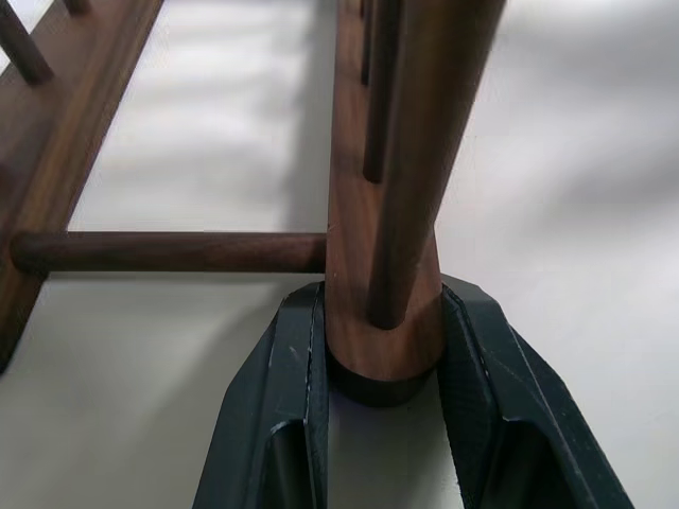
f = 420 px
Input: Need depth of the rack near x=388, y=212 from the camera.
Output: 5.9 centimeters
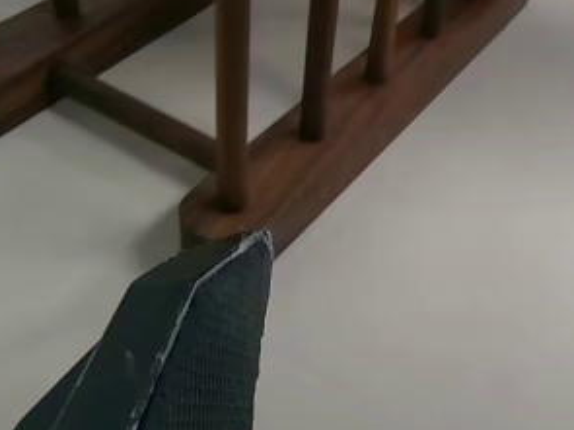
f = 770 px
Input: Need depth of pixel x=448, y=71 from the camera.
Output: 26.0 centimeters
